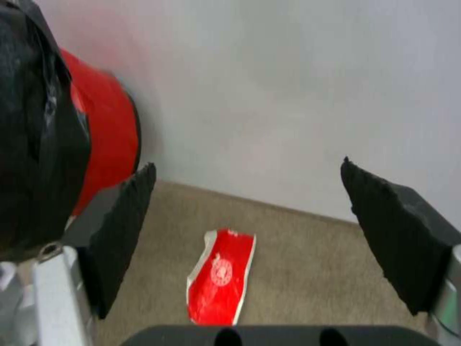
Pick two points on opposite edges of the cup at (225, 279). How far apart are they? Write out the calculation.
True size ≈ 10.3 cm
Edges: (191, 272), (247, 284)
Size in the image = √((247 − 191)² + (284 − 272)²) = 57 px
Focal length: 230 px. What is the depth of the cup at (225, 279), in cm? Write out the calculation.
Depth = focal length × true size ÷ size in the image = 230 × 10.3 ÷ 57 = 41.6 cm
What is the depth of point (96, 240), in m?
0.073
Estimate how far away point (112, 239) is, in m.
0.081
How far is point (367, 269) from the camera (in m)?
0.439
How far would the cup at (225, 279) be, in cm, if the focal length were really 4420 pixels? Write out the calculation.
Depth = focal length × true size ÷ size in the image = 4420 × 10.3 ÷ 57 = 798.7 cm
